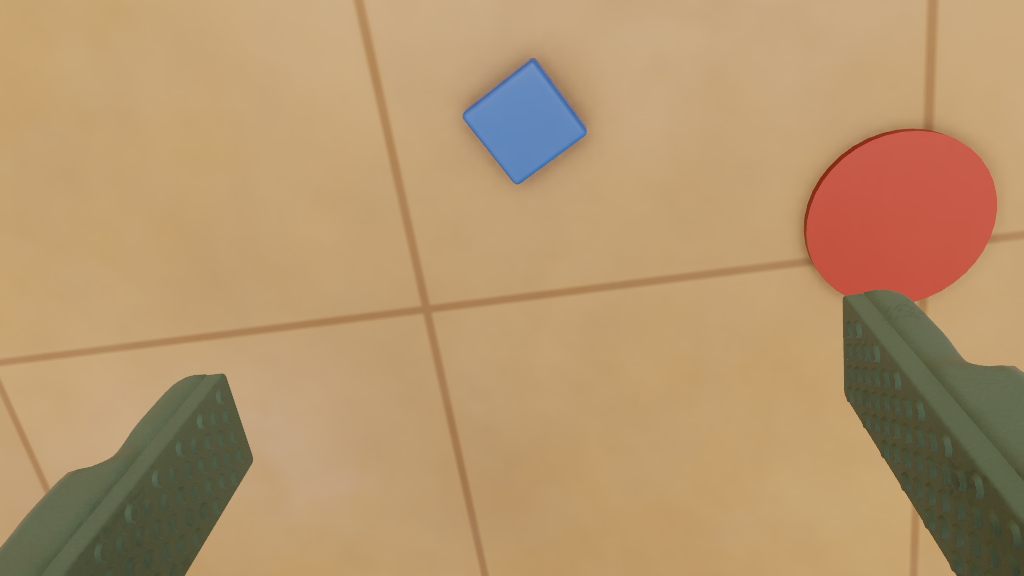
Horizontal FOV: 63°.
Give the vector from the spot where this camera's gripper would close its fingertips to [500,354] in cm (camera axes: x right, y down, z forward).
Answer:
(-0.8, 1.1, 20.1)

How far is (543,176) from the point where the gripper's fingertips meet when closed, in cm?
18.0

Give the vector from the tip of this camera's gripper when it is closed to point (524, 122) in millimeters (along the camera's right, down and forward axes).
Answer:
(2, -78, 152)

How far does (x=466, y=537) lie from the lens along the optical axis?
0.393m

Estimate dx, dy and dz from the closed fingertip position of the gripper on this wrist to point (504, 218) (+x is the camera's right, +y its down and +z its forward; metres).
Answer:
(-0.006, -0.045, 0.177)

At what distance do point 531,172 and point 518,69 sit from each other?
38 millimetres

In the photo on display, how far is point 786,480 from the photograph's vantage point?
1.214ft

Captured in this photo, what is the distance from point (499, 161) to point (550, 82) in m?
0.034

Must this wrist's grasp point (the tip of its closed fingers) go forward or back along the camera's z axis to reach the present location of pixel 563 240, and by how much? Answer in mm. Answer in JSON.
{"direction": "forward", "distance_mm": 179}

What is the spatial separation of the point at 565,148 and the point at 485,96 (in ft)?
0.115

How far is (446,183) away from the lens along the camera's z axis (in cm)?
32.4

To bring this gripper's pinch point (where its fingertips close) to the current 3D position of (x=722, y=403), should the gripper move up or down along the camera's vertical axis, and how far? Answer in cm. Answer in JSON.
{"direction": "down", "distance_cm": 3.2}

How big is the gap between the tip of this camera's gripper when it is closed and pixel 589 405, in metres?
0.214

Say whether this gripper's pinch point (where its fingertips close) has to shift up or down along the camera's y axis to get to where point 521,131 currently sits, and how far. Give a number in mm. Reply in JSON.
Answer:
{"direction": "up", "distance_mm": 75}

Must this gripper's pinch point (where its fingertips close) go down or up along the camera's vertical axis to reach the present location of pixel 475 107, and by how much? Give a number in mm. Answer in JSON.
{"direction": "up", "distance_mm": 83}

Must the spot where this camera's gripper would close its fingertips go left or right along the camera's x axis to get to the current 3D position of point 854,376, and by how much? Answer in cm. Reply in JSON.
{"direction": "right", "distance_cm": 5.4}

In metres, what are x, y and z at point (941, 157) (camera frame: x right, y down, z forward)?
(0.159, -0.048, 0.306)

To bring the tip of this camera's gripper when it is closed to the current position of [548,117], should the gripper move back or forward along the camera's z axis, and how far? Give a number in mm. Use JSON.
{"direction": "forward", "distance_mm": 150}

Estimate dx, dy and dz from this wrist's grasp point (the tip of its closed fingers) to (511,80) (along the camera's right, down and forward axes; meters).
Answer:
(-0.003, -0.092, 0.146)

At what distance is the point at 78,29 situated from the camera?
309 millimetres
